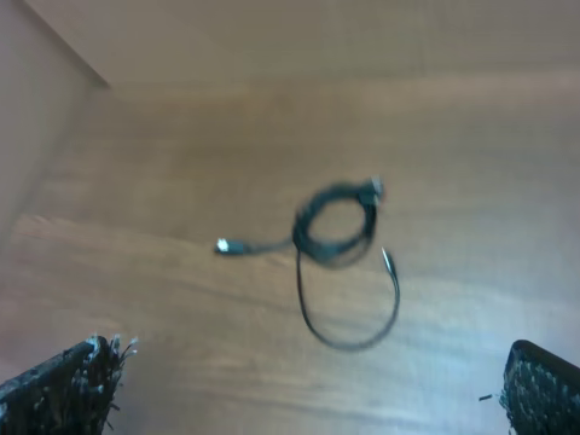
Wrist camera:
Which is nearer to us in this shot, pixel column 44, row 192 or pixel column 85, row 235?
pixel column 85, row 235
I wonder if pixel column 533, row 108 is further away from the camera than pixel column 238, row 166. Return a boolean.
false
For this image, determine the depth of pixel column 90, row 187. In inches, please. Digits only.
35
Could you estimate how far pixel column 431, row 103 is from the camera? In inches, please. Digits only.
25
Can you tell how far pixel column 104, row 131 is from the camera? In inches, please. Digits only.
39
